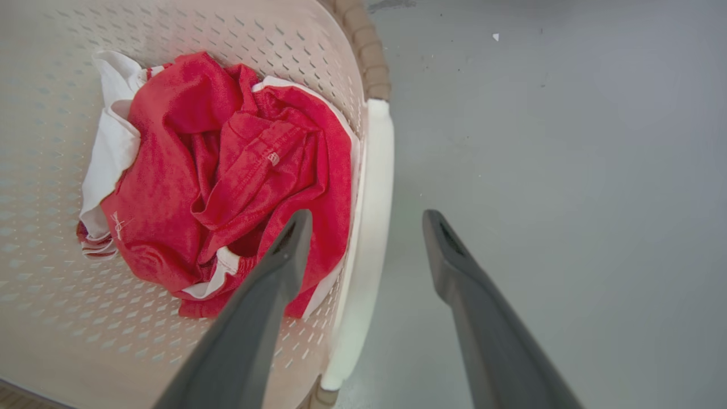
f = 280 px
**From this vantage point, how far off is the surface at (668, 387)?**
261 millimeters

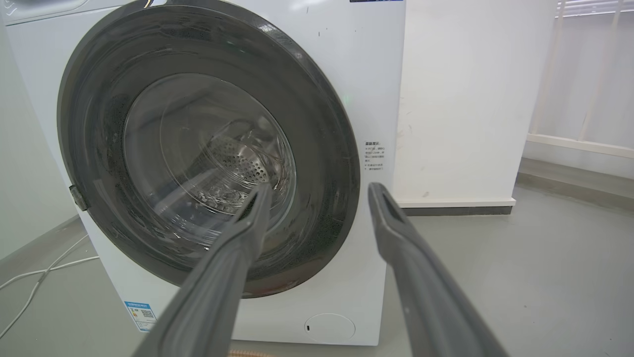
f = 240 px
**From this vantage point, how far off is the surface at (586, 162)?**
1162 millimeters

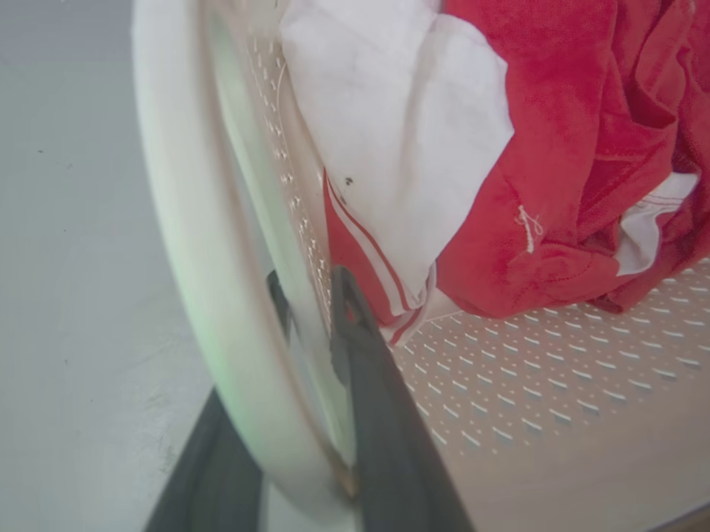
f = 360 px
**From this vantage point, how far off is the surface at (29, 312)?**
208 millimeters

